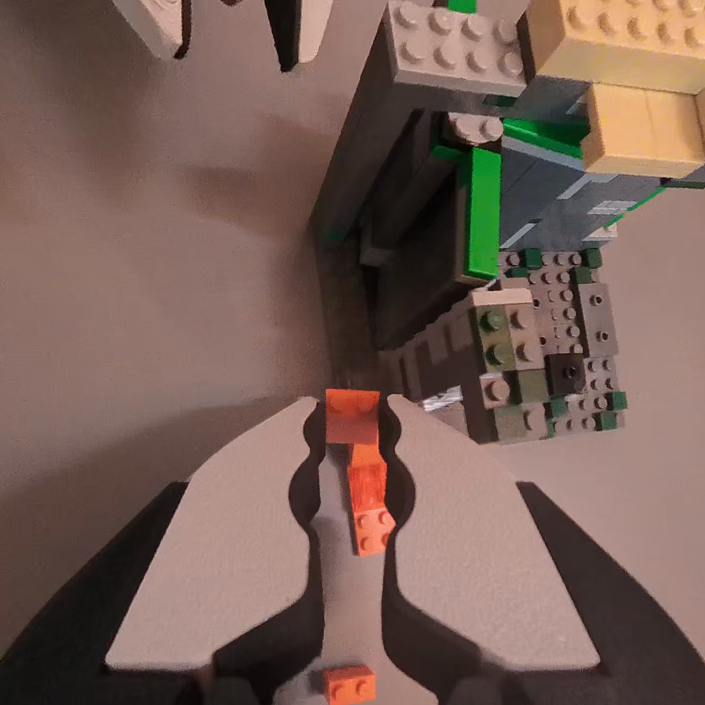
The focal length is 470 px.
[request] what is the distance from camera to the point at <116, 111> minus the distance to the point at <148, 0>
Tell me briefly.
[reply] About 95mm further away.
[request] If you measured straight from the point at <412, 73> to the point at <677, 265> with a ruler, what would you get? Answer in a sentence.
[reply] I'd say 199mm.
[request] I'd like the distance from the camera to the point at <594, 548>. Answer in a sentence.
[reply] That's 75mm.
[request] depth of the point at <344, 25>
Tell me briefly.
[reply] Estimated at 221mm.
